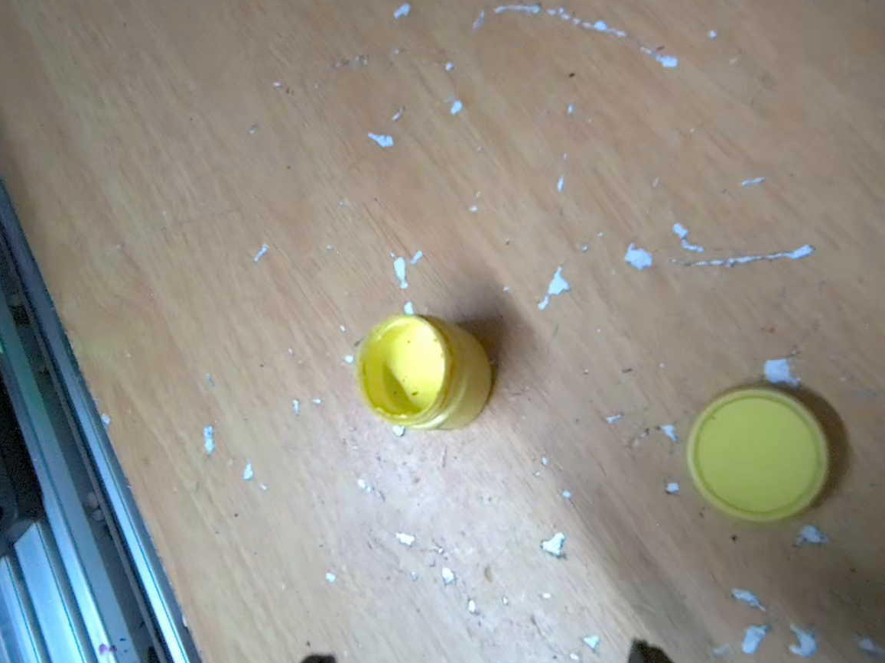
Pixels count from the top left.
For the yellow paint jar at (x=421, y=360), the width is 41 mm.
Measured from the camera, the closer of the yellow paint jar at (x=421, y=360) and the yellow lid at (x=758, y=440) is the yellow lid.
